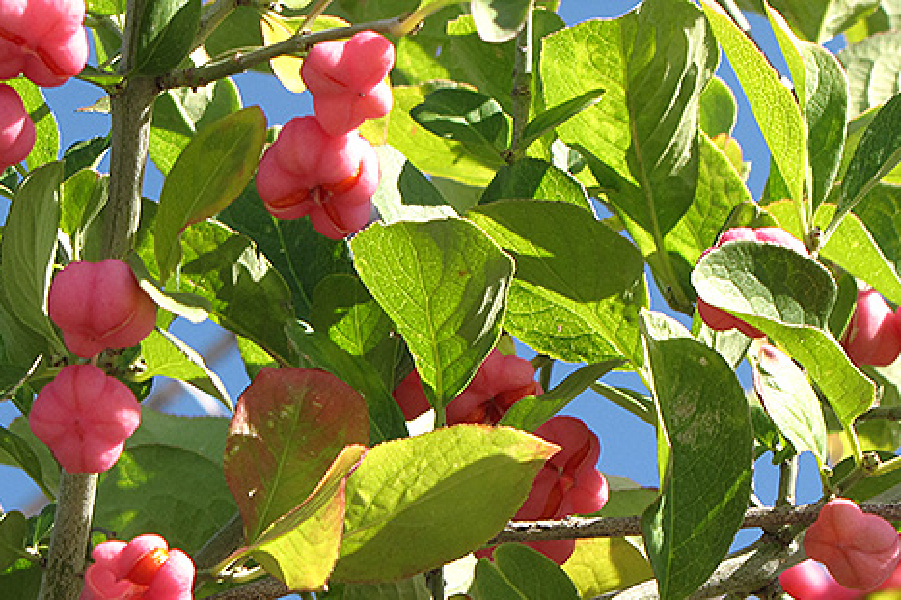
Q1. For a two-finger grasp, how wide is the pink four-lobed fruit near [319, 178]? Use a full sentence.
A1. The estimated width of the pink four-lobed fruit near [319, 178] is 16 mm.

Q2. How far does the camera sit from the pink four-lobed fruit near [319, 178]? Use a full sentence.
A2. Along the camera's viewing axis, the pink four-lobed fruit near [319, 178] is 320 mm out.

